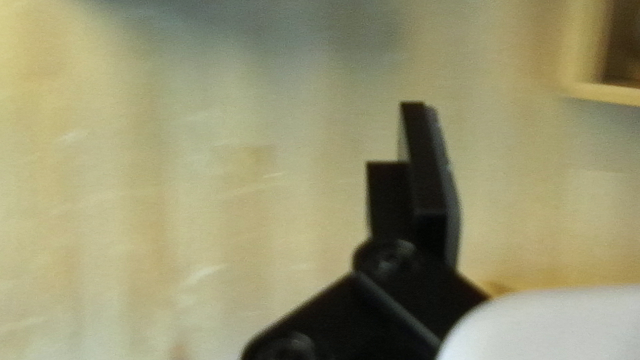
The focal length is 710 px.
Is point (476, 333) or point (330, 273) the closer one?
point (476, 333)

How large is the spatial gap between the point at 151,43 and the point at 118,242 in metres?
0.12

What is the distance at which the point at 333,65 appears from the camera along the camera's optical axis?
0.39 metres

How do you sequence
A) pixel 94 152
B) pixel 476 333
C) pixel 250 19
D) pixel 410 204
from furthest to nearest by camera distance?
pixel 94 152
pixel 250 19
pixel 410 204
pixel 476 333

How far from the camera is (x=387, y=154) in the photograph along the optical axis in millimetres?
395

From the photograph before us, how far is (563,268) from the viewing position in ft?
1.31

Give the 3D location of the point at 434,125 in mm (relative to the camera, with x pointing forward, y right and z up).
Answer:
(155, 25, 12)

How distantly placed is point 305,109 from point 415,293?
0.954 ft

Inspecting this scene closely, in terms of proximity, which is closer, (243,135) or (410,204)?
(410,204)

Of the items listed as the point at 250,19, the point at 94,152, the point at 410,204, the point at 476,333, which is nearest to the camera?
the point at 476,333

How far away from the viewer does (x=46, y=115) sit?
40.9 centimetres

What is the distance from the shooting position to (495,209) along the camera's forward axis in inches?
15.59

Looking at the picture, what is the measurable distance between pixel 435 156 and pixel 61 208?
1.079 feet

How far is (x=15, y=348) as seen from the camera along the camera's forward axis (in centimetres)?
44.8

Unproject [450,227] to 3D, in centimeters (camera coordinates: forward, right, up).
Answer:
(12.4, 2.3, -0.8)

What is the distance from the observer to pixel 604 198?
38.8cm

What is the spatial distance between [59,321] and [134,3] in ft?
0.65

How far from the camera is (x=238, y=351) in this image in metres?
0.43

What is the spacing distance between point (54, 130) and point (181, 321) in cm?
13.4

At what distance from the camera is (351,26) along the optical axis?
37.9cm

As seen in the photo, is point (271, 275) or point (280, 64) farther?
point (271, 275)

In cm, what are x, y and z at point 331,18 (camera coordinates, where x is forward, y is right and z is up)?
(37.9, 0.7, 8.8)

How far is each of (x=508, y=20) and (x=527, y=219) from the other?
0.365 ft
